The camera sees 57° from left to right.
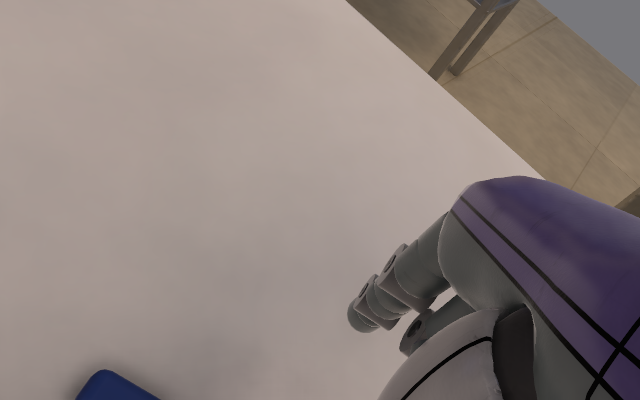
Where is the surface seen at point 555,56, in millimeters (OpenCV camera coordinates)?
(1215, -740, 3016)

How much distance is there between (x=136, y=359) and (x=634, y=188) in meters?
2.60

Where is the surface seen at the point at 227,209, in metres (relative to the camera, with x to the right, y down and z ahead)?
(-0.044, 0.005, 0.278)

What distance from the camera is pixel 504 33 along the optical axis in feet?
9.43

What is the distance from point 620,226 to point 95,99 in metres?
0.25

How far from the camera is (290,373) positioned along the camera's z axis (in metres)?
0.24

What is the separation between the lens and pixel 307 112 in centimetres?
35.9

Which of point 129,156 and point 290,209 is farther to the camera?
point 290,209

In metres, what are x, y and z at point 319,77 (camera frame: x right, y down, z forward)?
(0.000, -0.082, 0.391)

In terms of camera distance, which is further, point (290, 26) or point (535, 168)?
point (535, 168)

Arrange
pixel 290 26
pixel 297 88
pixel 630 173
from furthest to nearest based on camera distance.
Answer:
pixel 630 173
pixel 290 26
pixel 297 88

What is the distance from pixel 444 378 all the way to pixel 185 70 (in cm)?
27.9

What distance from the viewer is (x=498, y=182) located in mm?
127

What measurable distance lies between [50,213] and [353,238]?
146mm

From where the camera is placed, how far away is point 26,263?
21.5cm

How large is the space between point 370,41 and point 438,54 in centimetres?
199.2

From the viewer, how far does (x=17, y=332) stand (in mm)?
199

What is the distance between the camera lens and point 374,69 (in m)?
0.43

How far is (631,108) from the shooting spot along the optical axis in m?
3.06

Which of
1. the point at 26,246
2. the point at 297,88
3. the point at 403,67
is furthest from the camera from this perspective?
the point at 403,67

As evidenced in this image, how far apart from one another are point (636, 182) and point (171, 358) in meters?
2.65

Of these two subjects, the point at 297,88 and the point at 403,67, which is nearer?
the point at 297,88

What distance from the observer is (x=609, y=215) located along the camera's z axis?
0.311 ft
